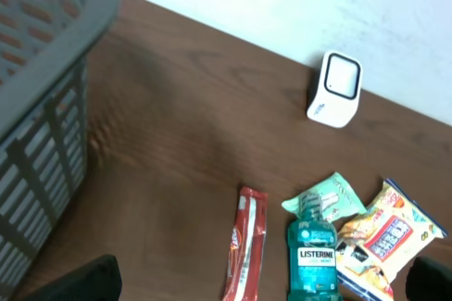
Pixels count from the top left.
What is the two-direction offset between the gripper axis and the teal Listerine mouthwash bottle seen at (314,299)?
7.0 cm right, then 26.2 cm down.
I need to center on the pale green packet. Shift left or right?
Right.
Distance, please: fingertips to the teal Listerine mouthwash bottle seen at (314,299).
34.3 cm.
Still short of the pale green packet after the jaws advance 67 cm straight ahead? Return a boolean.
False
